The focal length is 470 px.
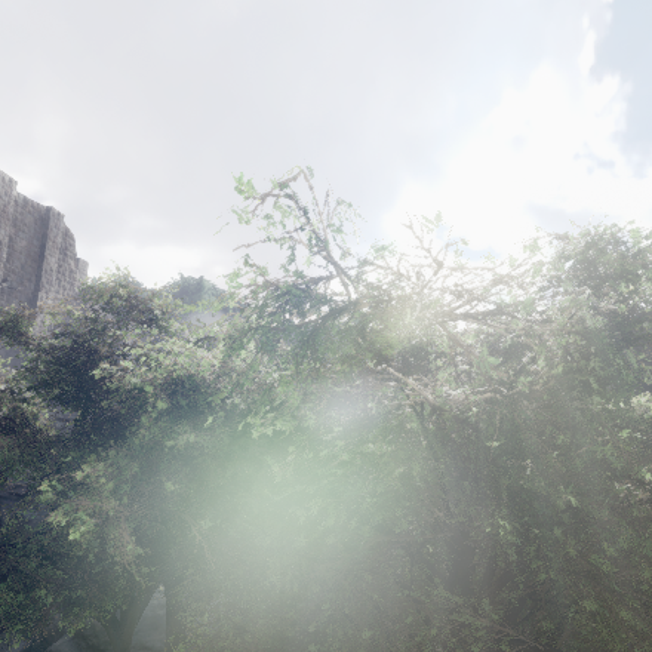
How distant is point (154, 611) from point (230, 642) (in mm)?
13780

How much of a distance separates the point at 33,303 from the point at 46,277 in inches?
77.8

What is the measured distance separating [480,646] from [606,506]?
217 cm

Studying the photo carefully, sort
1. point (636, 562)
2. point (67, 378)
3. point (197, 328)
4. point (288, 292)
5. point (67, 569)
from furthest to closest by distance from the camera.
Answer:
point (197, 328) > point (67, 378) > point (67, 569) > point (636, 562) > point (288, 292)

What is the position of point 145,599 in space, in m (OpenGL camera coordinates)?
(-4.16, -6.52, -11.41)

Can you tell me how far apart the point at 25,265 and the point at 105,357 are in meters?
27.2

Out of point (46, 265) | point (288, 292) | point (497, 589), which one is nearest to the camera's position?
point (288, 292)

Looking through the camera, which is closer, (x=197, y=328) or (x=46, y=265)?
(x=197, y=328)

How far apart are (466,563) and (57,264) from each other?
3702 cm

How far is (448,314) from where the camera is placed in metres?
3.17

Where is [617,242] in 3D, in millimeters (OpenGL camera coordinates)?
(3002, 846, -4582)

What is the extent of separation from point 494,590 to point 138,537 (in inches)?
283

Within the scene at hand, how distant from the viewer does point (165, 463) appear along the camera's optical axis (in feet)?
19.5

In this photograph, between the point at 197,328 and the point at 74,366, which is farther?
the point at 197,328

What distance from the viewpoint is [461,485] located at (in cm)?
414

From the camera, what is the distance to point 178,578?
34.2ft

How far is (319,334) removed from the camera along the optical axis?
2705 millimetres

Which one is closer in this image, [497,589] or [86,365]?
[497,589]

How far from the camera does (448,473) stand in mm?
4162

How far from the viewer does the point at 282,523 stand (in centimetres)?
531

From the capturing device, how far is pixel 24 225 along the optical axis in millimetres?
33817

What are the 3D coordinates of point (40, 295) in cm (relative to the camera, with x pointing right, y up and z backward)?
(-1863, 179, -3456)

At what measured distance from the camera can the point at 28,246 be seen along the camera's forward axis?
34.2 meters
